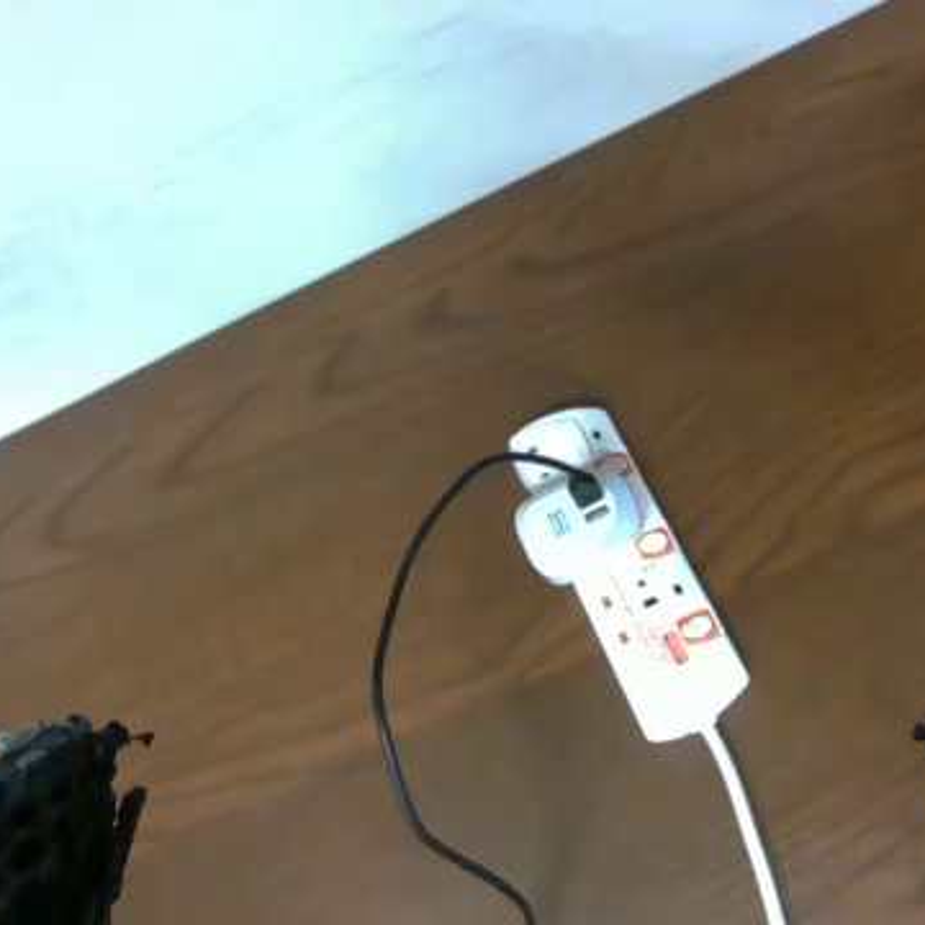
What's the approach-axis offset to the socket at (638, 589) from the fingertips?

13.5 in

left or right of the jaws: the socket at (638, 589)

right

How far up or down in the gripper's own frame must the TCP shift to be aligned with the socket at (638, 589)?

8.0 in down

